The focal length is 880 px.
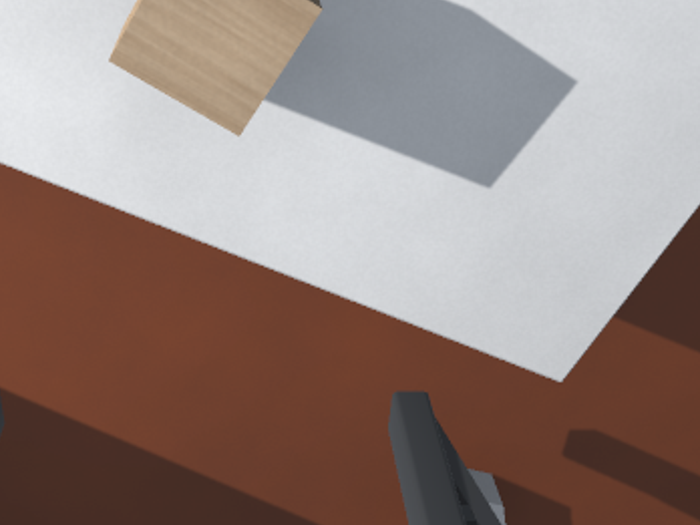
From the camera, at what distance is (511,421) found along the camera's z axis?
0.267 metres

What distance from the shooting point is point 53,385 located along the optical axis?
242mm

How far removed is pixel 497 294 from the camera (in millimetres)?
184

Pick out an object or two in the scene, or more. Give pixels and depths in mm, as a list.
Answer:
- cube [216,21]: 127 mm

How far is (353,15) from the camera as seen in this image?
152mm

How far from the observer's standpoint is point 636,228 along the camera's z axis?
0.180 metres

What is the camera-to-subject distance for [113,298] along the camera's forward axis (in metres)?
0.231

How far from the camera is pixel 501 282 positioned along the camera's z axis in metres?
0.182
